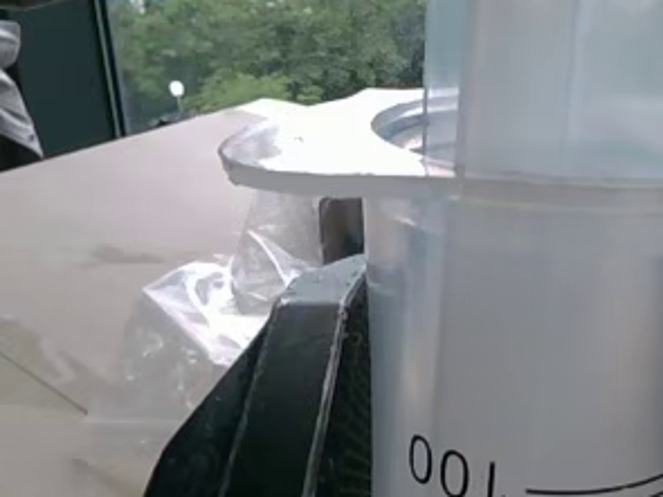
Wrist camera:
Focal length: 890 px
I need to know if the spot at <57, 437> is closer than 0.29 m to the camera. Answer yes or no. No
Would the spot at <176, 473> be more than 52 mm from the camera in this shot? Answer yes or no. Yes
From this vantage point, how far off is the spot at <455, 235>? Looks like 7.5 cm.
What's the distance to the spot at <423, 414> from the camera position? Roughly 8.2 cm.
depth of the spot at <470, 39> It's about 7.2 cm away.
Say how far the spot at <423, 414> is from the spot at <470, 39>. My estimate is 3.4 cm.
